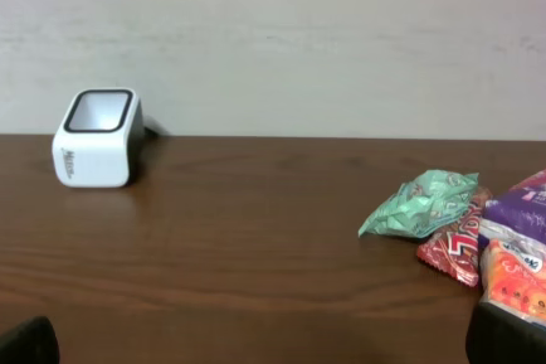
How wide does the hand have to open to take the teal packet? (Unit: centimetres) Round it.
approx. 5 centimeters
